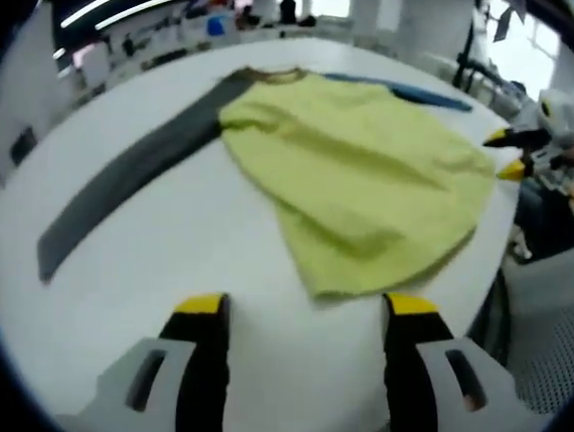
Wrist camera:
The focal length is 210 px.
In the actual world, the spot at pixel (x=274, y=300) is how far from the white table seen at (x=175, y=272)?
74mm

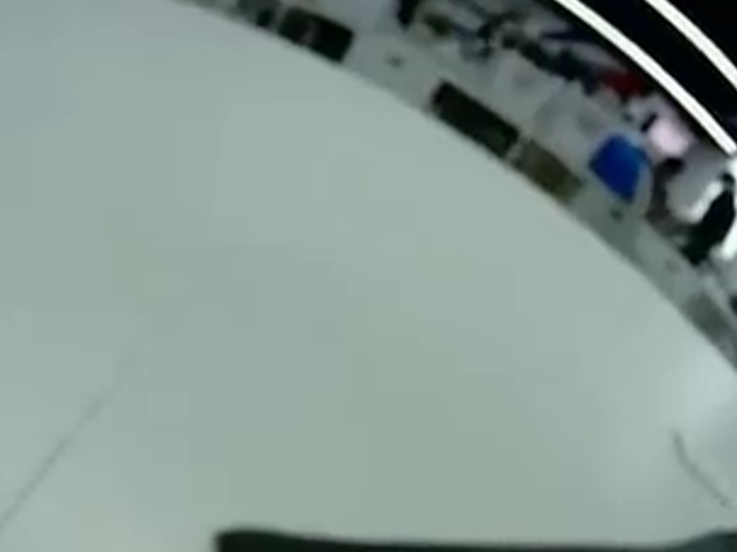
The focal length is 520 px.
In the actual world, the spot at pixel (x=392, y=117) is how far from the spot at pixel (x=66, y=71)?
467mm

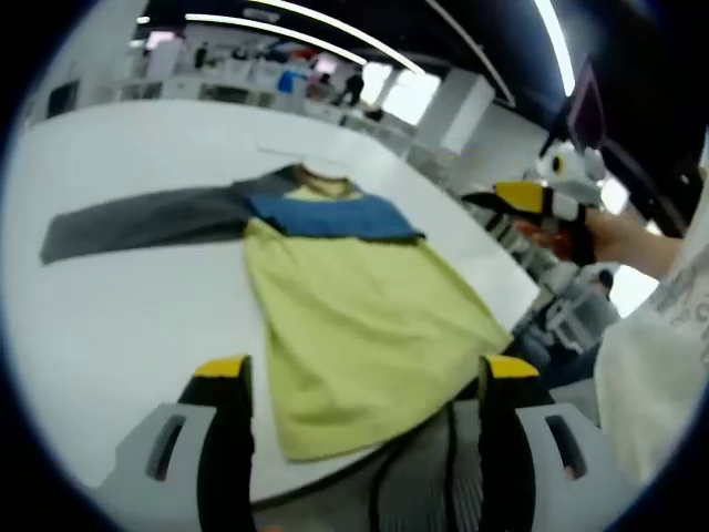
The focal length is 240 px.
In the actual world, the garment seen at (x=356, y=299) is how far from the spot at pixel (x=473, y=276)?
307mm

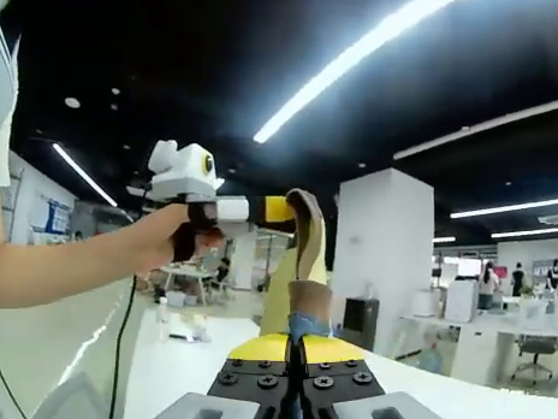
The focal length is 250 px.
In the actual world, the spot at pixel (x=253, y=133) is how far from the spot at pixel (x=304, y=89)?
1400mm

